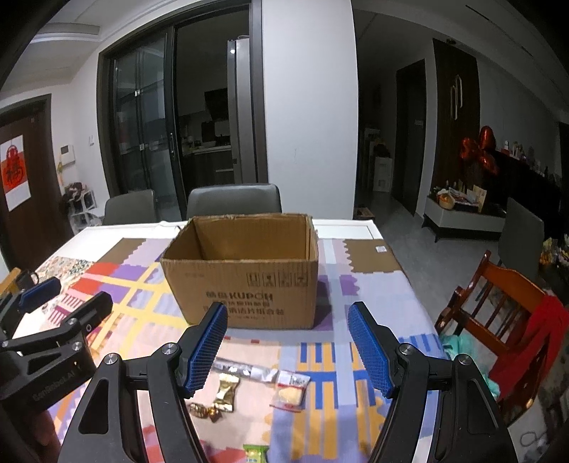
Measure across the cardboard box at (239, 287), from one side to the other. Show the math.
Physical size ~ 20.2 cm
Edges: (239, 215), (239, 327)
Size in the image = 327 - 215 = 112 px
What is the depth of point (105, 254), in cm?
58.9
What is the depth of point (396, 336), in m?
0.323
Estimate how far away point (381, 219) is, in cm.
245.5
